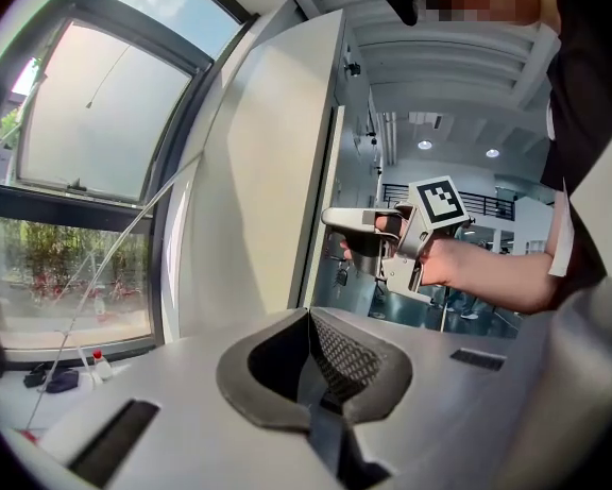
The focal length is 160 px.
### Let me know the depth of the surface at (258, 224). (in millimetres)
It's 275 mm away.

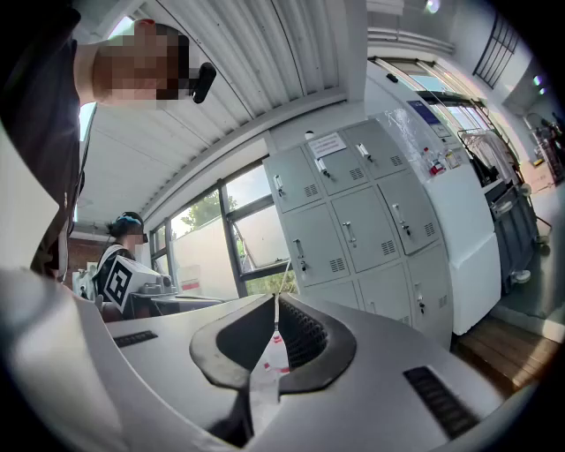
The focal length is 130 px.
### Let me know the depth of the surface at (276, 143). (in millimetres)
It's 1454 mm away.

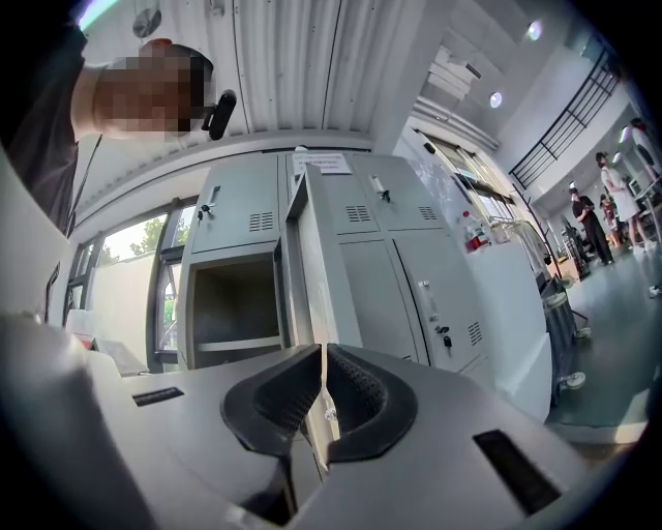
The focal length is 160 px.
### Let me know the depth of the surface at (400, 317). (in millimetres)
It's 357 mm away.

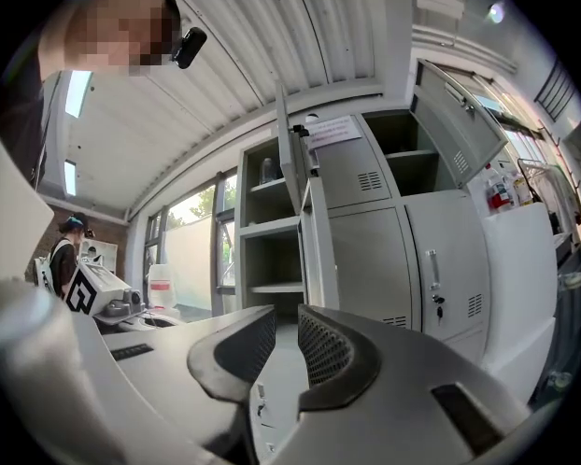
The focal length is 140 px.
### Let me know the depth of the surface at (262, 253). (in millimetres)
It's 662 mm away.

